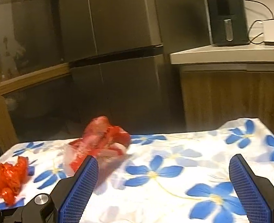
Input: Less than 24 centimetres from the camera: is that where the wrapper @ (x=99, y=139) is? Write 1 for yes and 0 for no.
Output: 0
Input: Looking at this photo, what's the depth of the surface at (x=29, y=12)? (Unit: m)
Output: 1.086 metres.
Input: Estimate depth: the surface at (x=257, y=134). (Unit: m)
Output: 0.389 metres.
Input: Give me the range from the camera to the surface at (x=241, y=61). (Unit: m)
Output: 0.701 metres.
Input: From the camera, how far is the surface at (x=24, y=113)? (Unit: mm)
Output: 1150 millimetres.
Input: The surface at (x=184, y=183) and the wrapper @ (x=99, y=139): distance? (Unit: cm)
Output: 15.1 centimetres.
